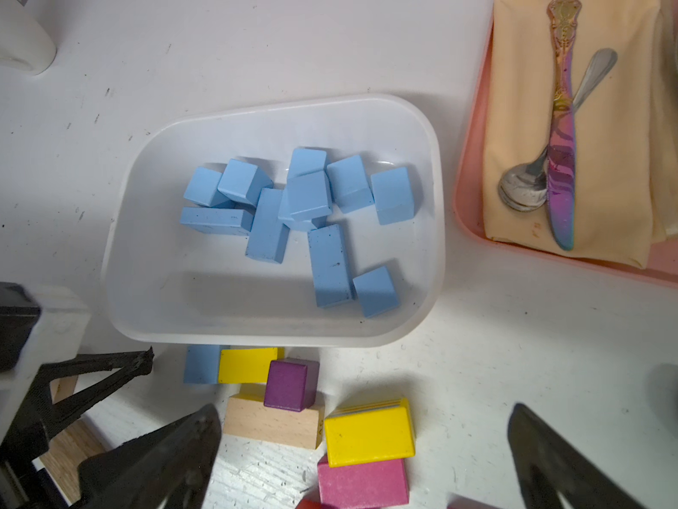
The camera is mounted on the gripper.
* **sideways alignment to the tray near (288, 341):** Left by 4.7 cm.
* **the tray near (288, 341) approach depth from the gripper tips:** 7.2 cm.
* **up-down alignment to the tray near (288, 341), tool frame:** Down by 3.4 cm.
